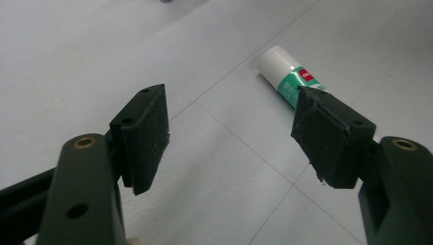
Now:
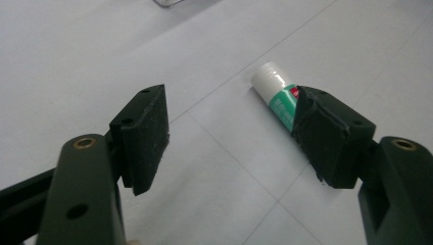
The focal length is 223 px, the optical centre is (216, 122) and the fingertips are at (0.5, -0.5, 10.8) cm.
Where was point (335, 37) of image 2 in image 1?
[340, 19]
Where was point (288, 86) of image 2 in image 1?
[297, 68]
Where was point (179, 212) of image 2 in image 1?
[193, 200]
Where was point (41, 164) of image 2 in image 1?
[55, 159]
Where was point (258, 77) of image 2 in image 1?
[265, 62]
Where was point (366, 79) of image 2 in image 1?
[375, 59]
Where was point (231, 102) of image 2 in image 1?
[239, 89]
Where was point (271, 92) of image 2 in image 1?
[279, 76]
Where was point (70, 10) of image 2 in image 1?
[74, 11]
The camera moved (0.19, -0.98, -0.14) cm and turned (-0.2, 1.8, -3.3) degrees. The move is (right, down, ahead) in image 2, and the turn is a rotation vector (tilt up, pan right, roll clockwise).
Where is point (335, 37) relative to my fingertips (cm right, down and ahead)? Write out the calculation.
In image 1: (340, 19)
Lens distortion: small
Without the rotation = (340, 19) rotated by (0.2, -1.8, 3.3) degrees = (337, 27)
Disparity in y = 27 − 37 = -10 px
Pixels from centre = 27 − 122 = -95 px
Depth = (focal length × move down − pixels from centre × move ahead) ÷ disparity = (223 × (-0.98) − (-95) × (-0.14)) ÷ (-10) = (-218.54 − 13.3) ÷ (-10) = -231.84 ÷ (-10) = 23.2 cm
Right of the camera ≈ 12.5 cm
Down from the camera ≈ -9.0 cm
From the fingertips = (right, down, depth) − fingertips = (12.5, -9.0, 23.2) − (0.5, -0.5, 10.8) = (12.0, -8.5, 12.4) cm
Between the fingers? no
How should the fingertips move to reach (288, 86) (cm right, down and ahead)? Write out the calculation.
In image 1: (297, 68)
Lens distortion: small
Without the rotation = (297, 68) rotated by (0.2, -1.8, 3.3) degrees = (292, 72)
Disparity in y = 72 − 86 = -14 px
Pixels from centre = 72 − 122 = -50 px
Depth = (focal length × move down − pixels from centre × move ahead) ÷ disparity = (223 × (-0.98) − (-50) × (-0.14)) ÷ (-14) = (-218.54 − 7) ÷ (-14) = -225.54 ÷ (-14) = 16.1 cm
Right of the camera = (x − centre x) × depth ÷ focal length = (288 − 216) × 16.1 ÷ 223 = 5.2 cm
Down from the camera = (y − centre y) × depth ÷ focal length = (86 − 122) × 16.1 ÷ 223 = -2.6 cm
From the fingertips = (right, down, depth) − fingertips = (5.2, -2.6, 16.1) − (0.5, -0.5, 10.8) = (4.7, -2.1, 5.3) cm
Between the fingers? no
